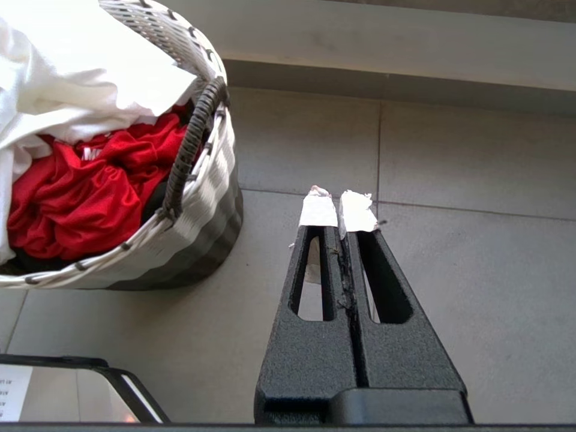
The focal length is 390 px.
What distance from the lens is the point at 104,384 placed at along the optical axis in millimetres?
404

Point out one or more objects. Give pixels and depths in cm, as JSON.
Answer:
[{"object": "basket", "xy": [205, 197], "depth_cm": 41.6}]

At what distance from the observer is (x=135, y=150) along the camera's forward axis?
386 millimetres

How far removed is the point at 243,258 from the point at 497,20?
56.8cm

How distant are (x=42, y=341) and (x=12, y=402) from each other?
0.300m

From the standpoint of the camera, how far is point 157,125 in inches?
16.54

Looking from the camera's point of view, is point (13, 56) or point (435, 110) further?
point (435, 110)

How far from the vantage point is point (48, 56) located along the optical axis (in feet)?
1.100

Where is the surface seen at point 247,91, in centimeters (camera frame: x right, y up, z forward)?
(-8.3, 26.1, 82.7)

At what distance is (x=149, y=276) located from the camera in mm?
491

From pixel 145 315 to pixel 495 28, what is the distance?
744mm

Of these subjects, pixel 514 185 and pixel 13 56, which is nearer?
pixel 13 56

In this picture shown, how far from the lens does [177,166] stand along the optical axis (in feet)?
1.072

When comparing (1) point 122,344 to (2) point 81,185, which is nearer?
(2) point 81,185

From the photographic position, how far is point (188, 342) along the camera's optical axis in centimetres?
66.2

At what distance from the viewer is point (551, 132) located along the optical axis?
2.515ft

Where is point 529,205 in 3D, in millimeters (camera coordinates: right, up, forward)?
(455, 20, 721)

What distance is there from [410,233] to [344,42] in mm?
361
